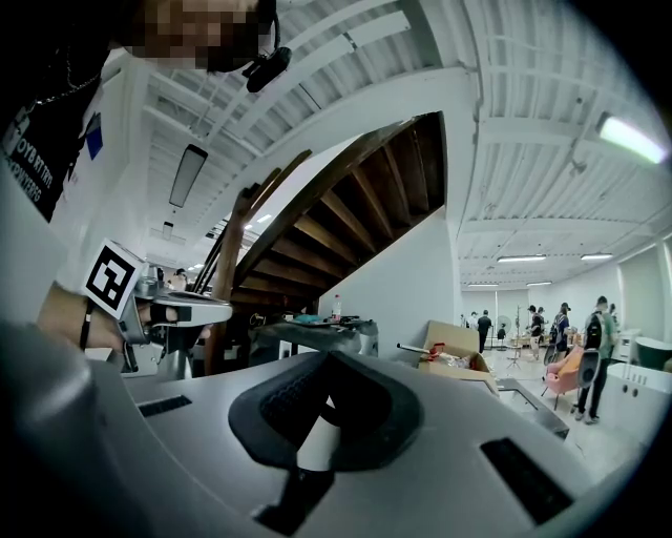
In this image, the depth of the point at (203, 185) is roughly 149cm.
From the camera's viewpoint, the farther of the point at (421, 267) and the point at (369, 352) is the point at (421, 267).
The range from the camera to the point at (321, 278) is 209cm.
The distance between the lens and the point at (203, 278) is 171cm.
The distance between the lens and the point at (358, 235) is 153cm.
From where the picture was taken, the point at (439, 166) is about 119cm away.
